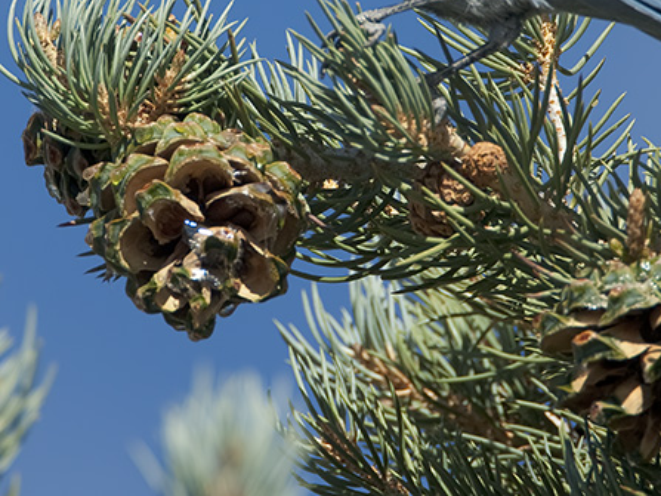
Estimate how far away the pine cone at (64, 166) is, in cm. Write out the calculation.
Edge pixels: (31, 113), (107, 158)
True size ~ 2.8 cm
Size in the image = sqrt((107 - 31)**2 + (158 - 113)**2) = 88 px
Focal length ~ 19770 px
Distance = focal length * true size / size in the image = 19770 * 2.8 / 88 = 629.0 cm
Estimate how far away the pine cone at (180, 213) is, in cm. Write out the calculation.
Edge pixels: (193, 113), (193, 340)
True size ~ 7.1 cm
Size in the image = 340 - 113 = 227 px
Distance = focal length * true size / size in the image = 19770 * 7.1 / 227 = 618.4 cm
